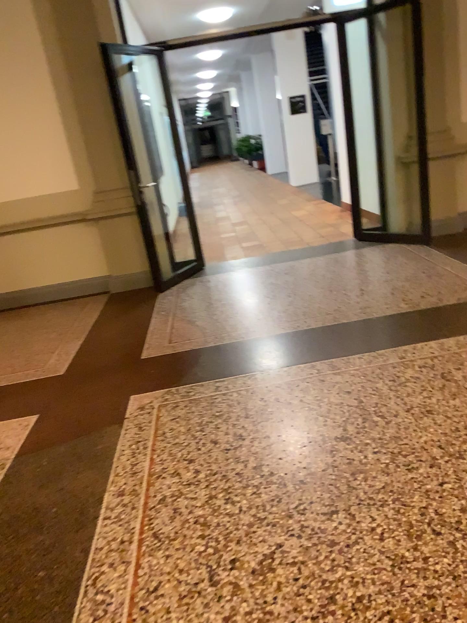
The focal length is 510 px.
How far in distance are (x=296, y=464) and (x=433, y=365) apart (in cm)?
104

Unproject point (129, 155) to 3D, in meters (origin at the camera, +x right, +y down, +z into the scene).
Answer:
(-0.97, -1.40, 4.84)

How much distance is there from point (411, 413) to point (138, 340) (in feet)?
7.17

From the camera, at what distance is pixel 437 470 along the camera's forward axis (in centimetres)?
200

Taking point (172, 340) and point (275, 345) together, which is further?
point (172, 340)

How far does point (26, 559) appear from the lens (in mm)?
1919

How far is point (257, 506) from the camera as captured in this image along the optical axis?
1978 mm

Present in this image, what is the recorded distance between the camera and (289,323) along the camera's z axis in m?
3.68

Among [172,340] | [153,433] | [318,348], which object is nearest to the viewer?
[153,433]

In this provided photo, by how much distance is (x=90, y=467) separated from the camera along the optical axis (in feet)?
7.95

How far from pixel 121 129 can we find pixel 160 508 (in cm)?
373

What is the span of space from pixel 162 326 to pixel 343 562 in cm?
269

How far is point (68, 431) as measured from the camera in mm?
2783

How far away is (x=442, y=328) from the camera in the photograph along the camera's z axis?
314cm

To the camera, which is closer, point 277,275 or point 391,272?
point 391,272

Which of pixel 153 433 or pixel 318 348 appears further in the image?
pixel 318 348

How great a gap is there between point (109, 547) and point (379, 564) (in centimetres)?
96

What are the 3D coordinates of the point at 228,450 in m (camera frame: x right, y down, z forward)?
(-0.02, 0.67, 2.36)

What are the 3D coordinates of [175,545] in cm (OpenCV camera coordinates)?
(-21, 87, 186)

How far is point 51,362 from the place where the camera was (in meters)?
3.80

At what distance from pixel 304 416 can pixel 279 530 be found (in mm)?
752

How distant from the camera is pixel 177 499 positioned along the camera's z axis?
2096 mm

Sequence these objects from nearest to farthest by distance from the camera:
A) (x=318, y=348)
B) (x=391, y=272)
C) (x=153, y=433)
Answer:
(x=153, y=433) → (x=318, y=348) → (x=391, y=272)
